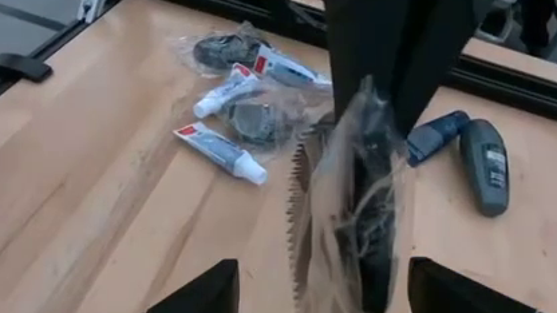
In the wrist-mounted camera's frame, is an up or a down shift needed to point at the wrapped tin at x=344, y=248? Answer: Up.
